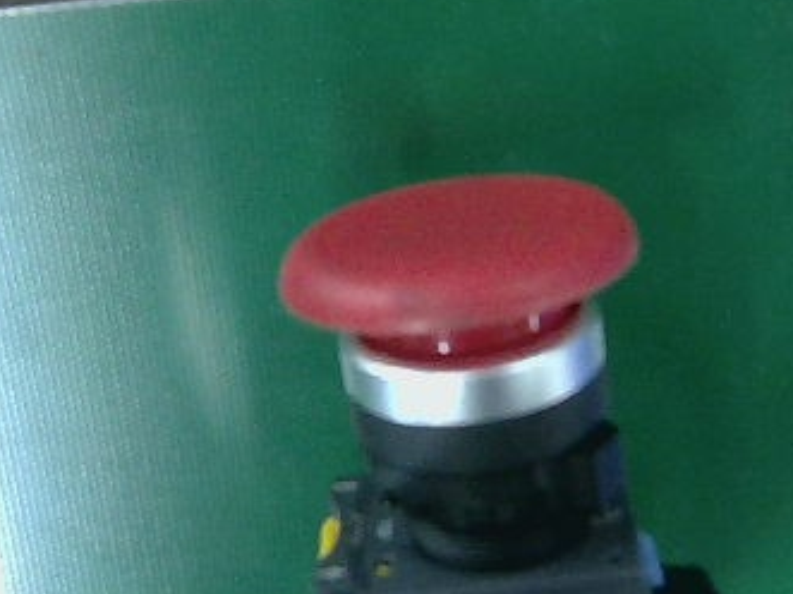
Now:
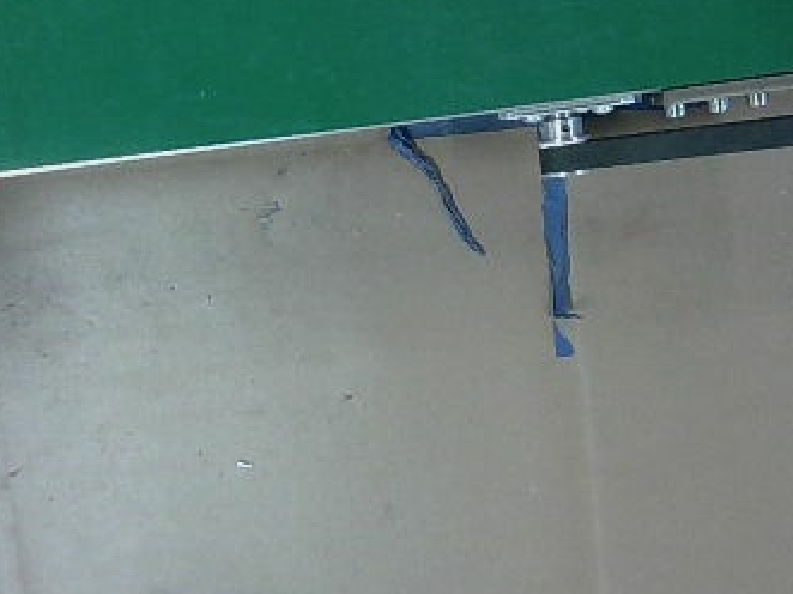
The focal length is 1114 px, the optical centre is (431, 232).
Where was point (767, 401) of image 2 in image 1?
out of view
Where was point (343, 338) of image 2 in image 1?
out of view
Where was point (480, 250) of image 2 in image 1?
out of view
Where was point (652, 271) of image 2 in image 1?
out of view
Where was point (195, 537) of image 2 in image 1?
out of view
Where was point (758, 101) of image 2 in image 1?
out of view
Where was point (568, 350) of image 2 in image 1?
out of view
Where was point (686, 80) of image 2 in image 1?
out of view
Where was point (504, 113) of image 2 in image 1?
out of view
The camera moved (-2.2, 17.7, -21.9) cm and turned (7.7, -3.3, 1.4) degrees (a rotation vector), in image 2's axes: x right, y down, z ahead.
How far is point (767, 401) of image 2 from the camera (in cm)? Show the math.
Match in image 1: out of view, so can't triangulate
Estimated depth ~ 46.3 cm
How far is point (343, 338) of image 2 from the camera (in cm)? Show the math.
Match in image 1: out of view, so can't triangulate
Estimated depth ~ 46.5 cm
